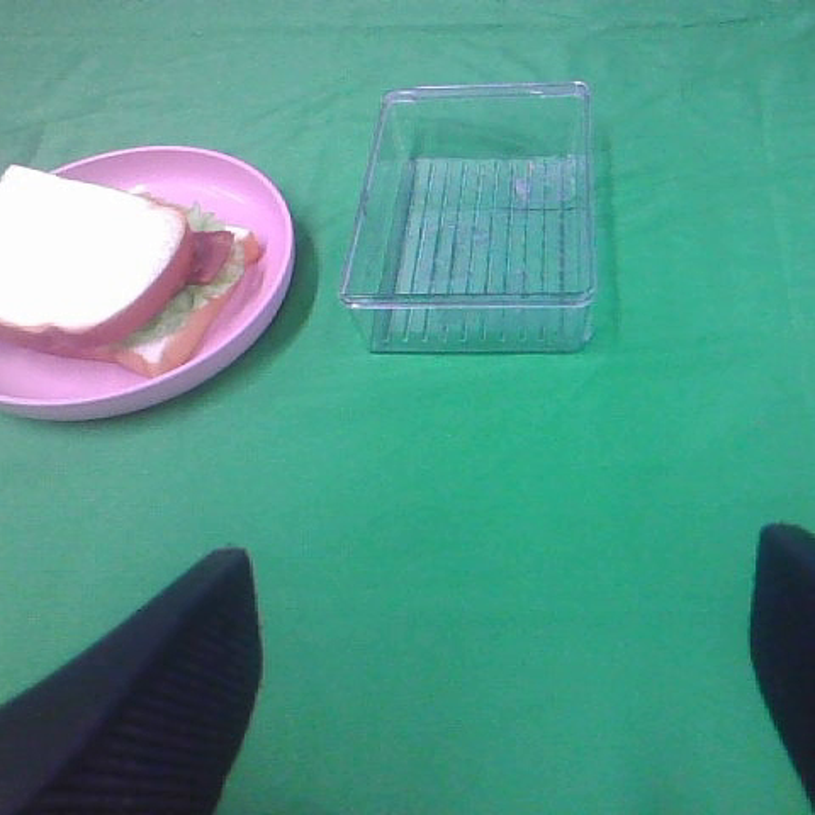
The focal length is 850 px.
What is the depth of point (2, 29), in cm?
72.6
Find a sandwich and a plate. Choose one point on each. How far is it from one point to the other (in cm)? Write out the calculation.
Sandwich: pixel (65, 267), depth ≈ 45.4 cm
Plate: pixel (19, 381), depth ≈ 46.3 cm
Difference in the image plane ≈ 6.7 cm
Depth difference = 46.3 - 45.4 = 0.9 cm
Distance = sqrt(difference in the image plane^2 + depth difference^2) = sqrt(6.7^2 + 0.9^2) = 6.8 cm
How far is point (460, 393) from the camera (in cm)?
44.9
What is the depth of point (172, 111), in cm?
63.3
